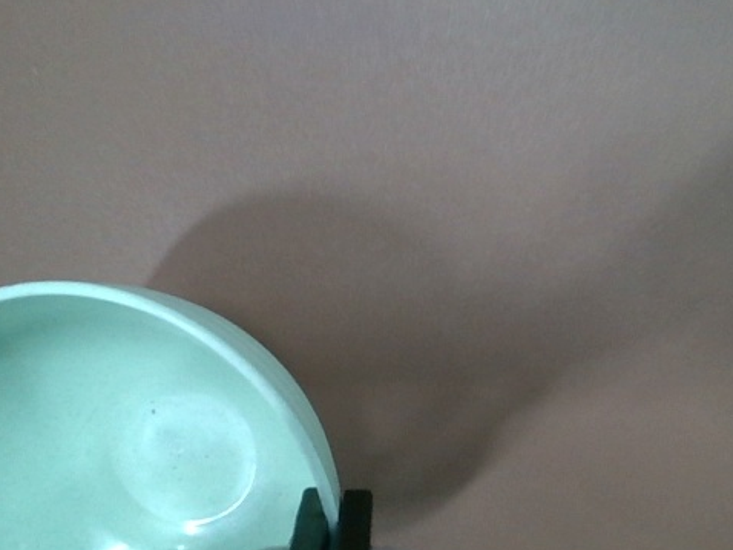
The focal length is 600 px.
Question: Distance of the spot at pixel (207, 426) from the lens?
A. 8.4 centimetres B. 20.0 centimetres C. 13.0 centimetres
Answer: B

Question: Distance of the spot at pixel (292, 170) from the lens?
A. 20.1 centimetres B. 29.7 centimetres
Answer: A

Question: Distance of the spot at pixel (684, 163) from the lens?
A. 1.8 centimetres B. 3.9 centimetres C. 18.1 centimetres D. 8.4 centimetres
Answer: C

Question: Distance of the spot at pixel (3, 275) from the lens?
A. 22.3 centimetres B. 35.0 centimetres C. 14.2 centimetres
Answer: A

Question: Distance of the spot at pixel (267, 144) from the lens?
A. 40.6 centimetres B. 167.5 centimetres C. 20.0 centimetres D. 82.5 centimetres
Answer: C

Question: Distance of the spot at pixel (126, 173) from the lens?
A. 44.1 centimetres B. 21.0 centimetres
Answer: B

